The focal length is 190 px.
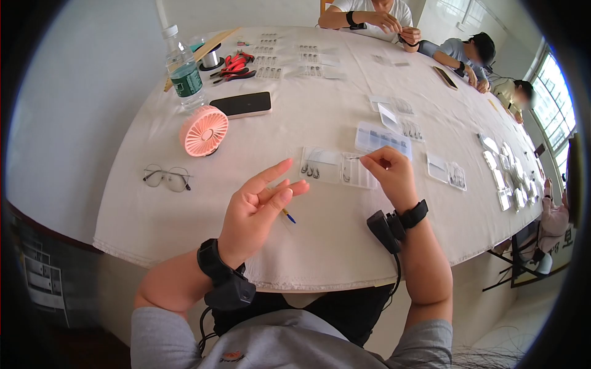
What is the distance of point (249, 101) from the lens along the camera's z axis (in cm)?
39.7

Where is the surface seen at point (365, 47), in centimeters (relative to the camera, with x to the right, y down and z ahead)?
(30.2, -55.8, 60.2)

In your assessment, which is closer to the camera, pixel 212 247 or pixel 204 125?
pixel 212 247

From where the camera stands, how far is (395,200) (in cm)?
25.4

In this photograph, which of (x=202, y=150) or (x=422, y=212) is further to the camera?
(x=202, y=150)

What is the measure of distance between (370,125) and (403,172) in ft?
0.600

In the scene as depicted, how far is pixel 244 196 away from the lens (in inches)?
7.95

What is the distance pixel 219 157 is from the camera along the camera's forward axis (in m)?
0.343

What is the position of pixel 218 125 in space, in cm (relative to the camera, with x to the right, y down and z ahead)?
(-12.6, -9.3, 29.1)

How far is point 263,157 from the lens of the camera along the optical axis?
344 millimetres

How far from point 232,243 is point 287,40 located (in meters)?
0.704

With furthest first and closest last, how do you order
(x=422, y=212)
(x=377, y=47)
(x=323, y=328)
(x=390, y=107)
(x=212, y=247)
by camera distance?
(x=377, y=47), (x=390, y=107), (x=323, y=328), (x=422, y=212), (x=212, y=247)

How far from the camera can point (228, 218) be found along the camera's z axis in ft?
0.659

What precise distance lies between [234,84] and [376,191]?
0.431 meters

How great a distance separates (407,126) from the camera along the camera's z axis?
40.1cm

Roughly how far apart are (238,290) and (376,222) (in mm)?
207

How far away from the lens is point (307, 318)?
0.359 metres

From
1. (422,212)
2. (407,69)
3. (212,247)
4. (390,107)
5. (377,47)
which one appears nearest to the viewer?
(212,247)

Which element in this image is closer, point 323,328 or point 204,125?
point 204,125

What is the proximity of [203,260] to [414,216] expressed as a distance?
0.956 feet

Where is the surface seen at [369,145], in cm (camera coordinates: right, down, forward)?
(15.2, -7.0, 35.5)

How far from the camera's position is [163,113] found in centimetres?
39.5

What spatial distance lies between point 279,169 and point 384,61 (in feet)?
2.158
